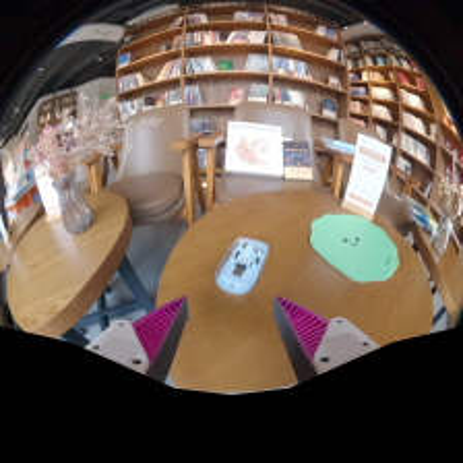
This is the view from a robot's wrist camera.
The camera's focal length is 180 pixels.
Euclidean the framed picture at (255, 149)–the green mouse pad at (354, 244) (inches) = 28.2
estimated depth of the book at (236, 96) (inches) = 62.2
